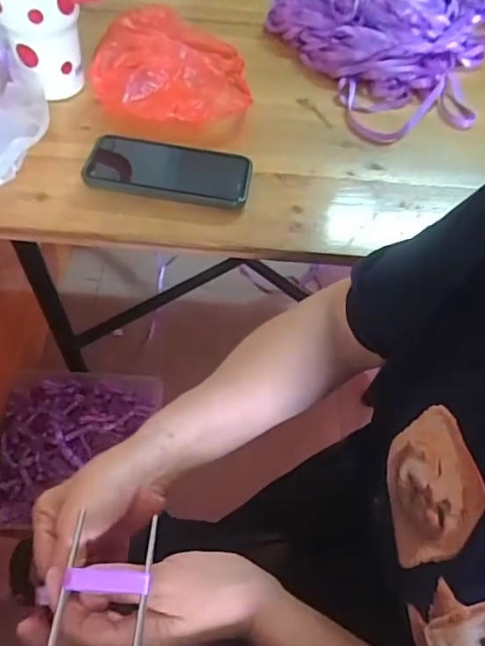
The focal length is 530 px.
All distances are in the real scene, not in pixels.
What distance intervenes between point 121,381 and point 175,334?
0.930 feet

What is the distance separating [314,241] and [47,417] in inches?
28.56

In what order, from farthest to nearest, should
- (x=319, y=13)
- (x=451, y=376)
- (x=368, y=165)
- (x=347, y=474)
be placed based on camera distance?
(x=319, y=13) > (x=368, y=165) > (x=347, y=474) > (x=451, y=376)

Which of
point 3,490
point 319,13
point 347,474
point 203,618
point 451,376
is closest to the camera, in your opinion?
point 203,618

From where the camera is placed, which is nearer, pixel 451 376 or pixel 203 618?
pixel 203 618

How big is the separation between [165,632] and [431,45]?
0.70 m

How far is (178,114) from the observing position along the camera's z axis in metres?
0.57

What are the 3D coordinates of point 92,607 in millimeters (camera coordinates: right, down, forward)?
(-95, 180, 338)

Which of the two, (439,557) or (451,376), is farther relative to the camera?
(451,376)

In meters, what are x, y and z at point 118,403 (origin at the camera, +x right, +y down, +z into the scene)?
(-0.250, 0.163, 1.067)

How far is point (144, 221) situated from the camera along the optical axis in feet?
1.69

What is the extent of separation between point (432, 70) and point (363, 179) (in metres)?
0.22

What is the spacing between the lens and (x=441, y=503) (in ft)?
1.07

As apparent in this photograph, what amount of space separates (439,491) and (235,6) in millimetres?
699

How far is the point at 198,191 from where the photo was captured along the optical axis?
1.672 feet

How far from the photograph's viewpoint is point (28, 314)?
58.78 inches

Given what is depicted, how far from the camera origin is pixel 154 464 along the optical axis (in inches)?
15.09

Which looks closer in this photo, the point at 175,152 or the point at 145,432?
the point at 145,432

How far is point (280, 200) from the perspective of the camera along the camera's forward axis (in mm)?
539

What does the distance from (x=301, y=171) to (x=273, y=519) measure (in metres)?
0.36

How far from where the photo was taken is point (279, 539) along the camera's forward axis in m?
0.50

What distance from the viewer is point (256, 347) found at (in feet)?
1.46

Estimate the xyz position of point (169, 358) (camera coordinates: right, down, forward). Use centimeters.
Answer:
(-18.6, 9.0, 134.5)
